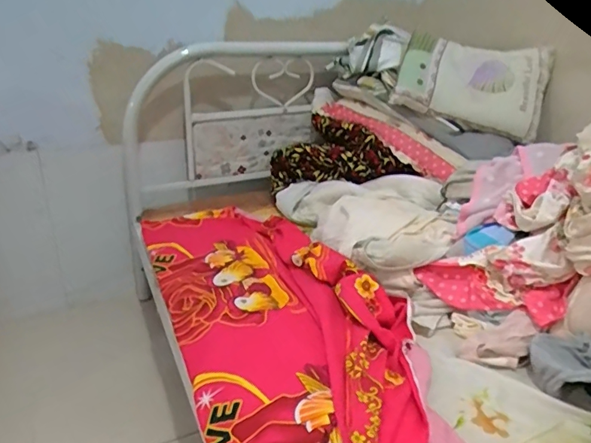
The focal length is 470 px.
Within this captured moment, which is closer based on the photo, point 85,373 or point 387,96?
point 387,96

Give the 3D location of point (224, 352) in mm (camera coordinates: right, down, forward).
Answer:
(-154, 285, 1010)

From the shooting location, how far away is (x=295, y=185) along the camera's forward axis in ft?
5.621

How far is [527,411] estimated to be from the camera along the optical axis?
80.8 cm

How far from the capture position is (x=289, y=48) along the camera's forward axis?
5.122 feet

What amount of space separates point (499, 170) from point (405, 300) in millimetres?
469

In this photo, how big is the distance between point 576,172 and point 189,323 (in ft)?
2.885

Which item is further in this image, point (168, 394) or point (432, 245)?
point (168, 394)

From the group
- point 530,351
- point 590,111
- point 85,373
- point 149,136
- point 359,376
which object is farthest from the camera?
point 85,373

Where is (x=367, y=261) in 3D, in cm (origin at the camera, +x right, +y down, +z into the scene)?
(16.9, 9.5, 109.6)

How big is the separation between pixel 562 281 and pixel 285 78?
113.9 cm

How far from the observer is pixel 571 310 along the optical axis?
3.024ft

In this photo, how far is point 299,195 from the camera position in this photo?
64.14 inches

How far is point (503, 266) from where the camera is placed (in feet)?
3.265

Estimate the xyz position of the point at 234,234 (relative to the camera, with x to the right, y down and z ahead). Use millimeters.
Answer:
(-200, 44, 1532)

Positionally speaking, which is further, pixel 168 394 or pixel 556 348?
pixel 168 394

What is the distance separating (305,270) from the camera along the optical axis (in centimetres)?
116.5

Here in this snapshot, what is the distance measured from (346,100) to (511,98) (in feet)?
1.795

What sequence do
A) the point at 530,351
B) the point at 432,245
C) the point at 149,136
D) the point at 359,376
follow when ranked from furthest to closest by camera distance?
the point at 149,136 > the point at 432,245 > the point at 530,351 > the point at 359,376

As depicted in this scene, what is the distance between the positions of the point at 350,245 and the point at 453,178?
36.2 centimetres

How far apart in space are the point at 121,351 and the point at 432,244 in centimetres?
136.8

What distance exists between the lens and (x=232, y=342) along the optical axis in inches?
39.93

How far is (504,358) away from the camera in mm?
911
